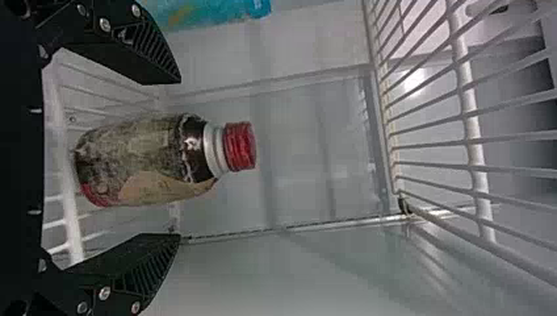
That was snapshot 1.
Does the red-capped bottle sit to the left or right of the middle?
left
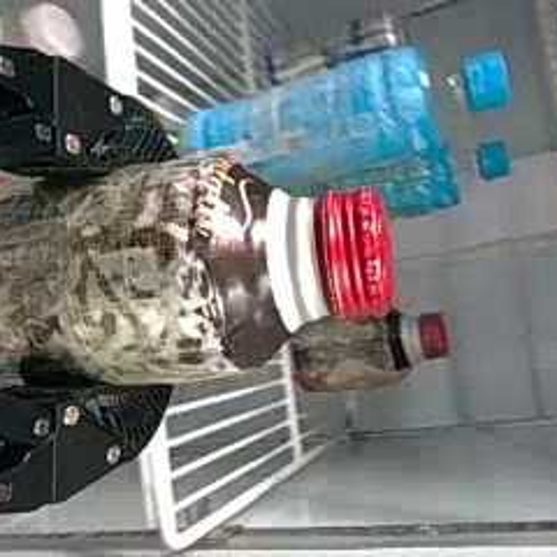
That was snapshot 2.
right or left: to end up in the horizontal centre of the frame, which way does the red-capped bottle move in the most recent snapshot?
left
